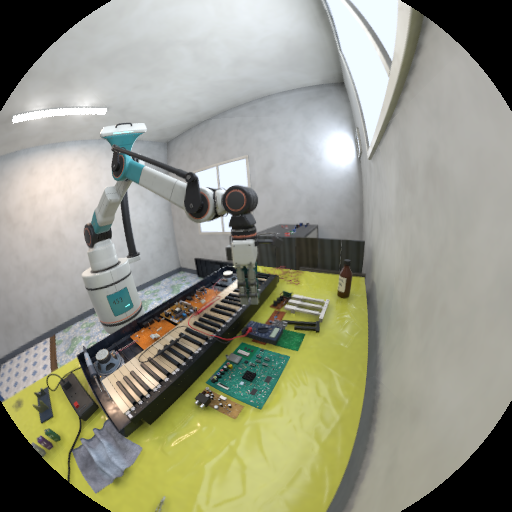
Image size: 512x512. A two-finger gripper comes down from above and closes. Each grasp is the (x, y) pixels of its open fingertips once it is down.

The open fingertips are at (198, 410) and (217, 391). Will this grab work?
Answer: Yes

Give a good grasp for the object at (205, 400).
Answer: [[197, 410], [227, 394]]

